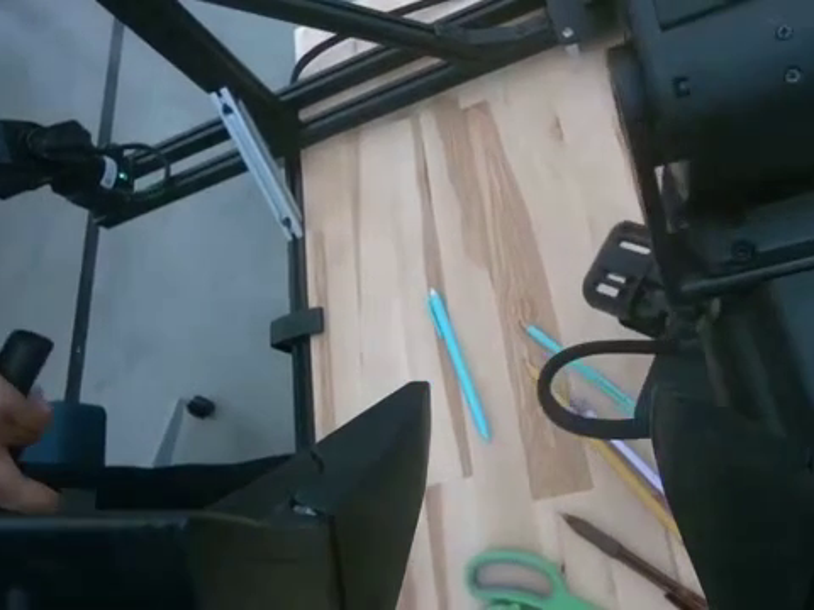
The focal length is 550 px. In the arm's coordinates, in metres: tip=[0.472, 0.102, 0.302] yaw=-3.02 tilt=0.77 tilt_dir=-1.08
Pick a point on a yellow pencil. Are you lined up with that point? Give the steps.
Yellow pencil: pixel (648, 497)
Going straight down, the gripper lands at: (650, 476)
Error right in the image ~ -0.003 m
Error up in the image ~ -0.014 m
Image right, in the arm's axes = (cos(yaw), sin(yaw)) = (cos(-3.02), sin(-3.02)) = (-0.993, -0.121)
Image up, in the arm's axes = (-sin(yaw), cos(yaw)) = (0.121, -0.993)
Move = error right * image right + error up * image up = -0.003 * (-0.993, -0.121) + (-0.014) * (0.121, -0.993) = (0.001, 0.014) m
New position = tip + move = (0.472, 0.102) + (0.001, 0.014) = (0.473, 0.116) m
Length of the move = sqrt(0.001**2 + 0.014**2) = 0.014 m
Lined up (within 0.02 m)? 0.014 < 0.02, so yes
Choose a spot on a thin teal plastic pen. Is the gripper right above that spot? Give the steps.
Thin teal plastic pen: pixel (438, 310)
Going straight down, the gripper lands at: (650, 476)
Error right in the image ~ -0.166 m
Error up in the image ~ 0.140 m
Image right, in the arm's axes = (cos(yaw), sin(yaw)) = (cos(-3.02), sin(-3.02)) = (-0.993, -0.121)
Image up, in the arm's axes = (-sin(yaw), cos(yaw)) = (0.121, -0.993)
Move = error right * image right + error up * image up = -0.166 * (-0.993, -0.121) + 0.140 * (0.121, -0.993) = (0.182, -0.119) m
New position = tip + move = (0.472, 0.102) + (0.182, -0.119) = (0.654, -0.017) m
Length of the move = sqrt(0.182**2 + (-0.119)**2) = 0.217 m
Lined up (within 0.02 m)? 0.217 >= 0.02, so no
